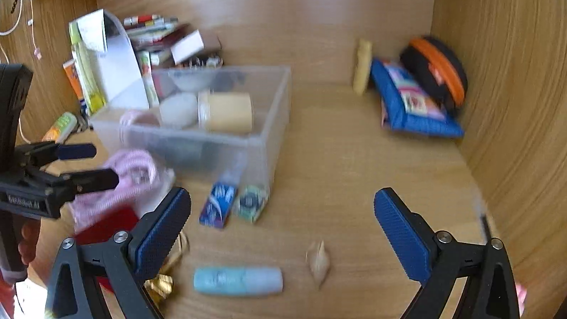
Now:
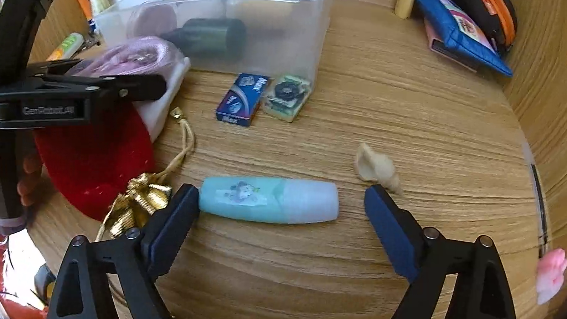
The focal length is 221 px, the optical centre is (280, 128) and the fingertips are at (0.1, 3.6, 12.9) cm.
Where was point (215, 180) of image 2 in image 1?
[203, 270]
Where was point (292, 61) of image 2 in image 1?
[252, 174]
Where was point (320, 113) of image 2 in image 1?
[277, 214]
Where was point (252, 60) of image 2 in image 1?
[223, 170]
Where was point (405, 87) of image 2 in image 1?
[351, 177]
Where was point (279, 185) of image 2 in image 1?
[243, 273]
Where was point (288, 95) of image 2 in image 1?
[250, 204]
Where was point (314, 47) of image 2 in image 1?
[269, 160]
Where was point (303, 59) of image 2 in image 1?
[260, 173]
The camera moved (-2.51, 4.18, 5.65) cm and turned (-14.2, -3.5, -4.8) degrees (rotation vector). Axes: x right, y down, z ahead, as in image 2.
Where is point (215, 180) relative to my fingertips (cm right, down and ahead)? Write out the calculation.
In image 1: (203, 270)
Lens distortion: too large to triangulate
Depth ~ 11.2 cm
Right of the camera ~ -3.5 cm
Down from the camera ~ 2.7 cm
From the fingertips = (right, down, depth) - fingertips = (-3.5, 2.7, 11.2) - (0.1, 3.6, 12.9) = (-3.6, -0.9, -1.7) cm
Between the fingers? maybe
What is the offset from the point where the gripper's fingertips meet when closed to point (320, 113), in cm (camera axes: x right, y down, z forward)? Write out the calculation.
In image 1: (277, 214)
Lens distortion: too large to triangulate
Depth ~ 15.9 cm
Right of the camera = (x - centre x) * depth / focal length = (320 - 280) * 15.9 / 221 = 2.9 cm
Down from the camera = (y - centre y) * depth / focal length = (113 - 128) * 15.9 / 221 = -1.1 cm
From the fingertips = (right, down, depth) - fingertips = (2.9, -1.1, 15.9) - (0.1, 3.6, 12.9) = (2.8, -4.7, 3.0) cm
Between the fingers? no
